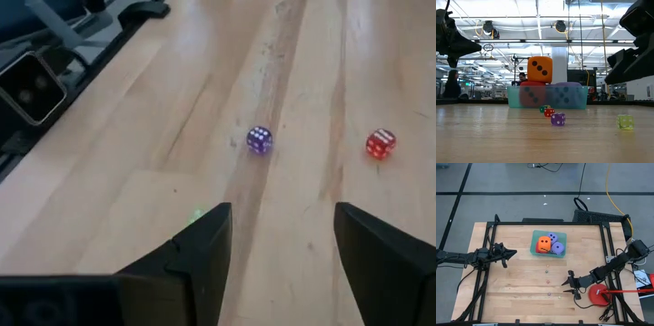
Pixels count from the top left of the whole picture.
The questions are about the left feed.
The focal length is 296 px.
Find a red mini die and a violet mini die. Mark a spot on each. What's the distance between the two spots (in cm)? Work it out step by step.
Red mini die: pixel (380, 143), depth ≈ 19.1 cm
Violet mini die: pixel (259, 141), depth ≈ 19.9 cm
Offset in the image plane ≈ 7.8 cm
Depth offset = 19.9 - 19.1 = 0.8 cm
Total distance = √(offset in the image plane² + depth offset²) = √(7.8² + 0.8²) = 7.8 cm
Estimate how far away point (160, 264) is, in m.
0.062
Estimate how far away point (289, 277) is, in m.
0.154
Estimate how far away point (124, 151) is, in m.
0.219
